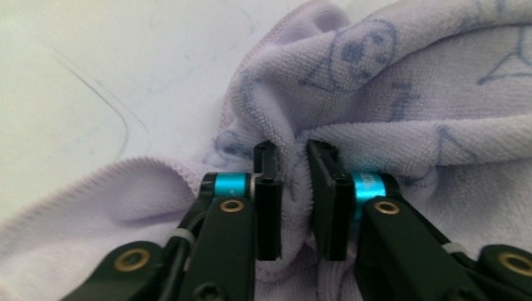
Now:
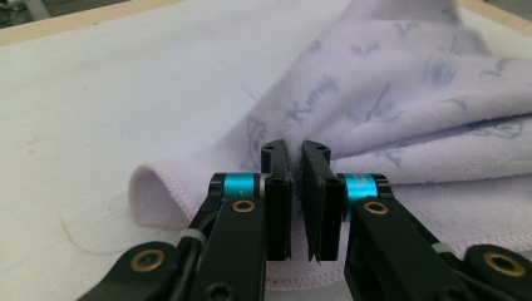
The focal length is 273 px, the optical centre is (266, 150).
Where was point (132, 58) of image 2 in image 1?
out of view
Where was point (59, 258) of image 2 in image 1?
out of view
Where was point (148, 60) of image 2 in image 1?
out of view
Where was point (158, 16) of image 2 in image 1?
out of view
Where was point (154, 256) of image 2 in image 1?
on the gripper
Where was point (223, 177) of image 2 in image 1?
on the gripper
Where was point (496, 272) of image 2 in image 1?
on the gripper
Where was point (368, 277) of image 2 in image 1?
on the gripper
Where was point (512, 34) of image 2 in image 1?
out of view
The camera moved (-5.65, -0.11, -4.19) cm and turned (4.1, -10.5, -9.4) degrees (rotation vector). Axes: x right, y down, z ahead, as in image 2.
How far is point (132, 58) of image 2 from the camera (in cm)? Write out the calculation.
In image 1: out of view, so can't triangulate
Estimated depth ~ 23.9 cm
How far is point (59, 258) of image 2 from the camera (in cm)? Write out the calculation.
In image 1: out of view, so can't triangulate
Estimated depth ~ 13.7 cm
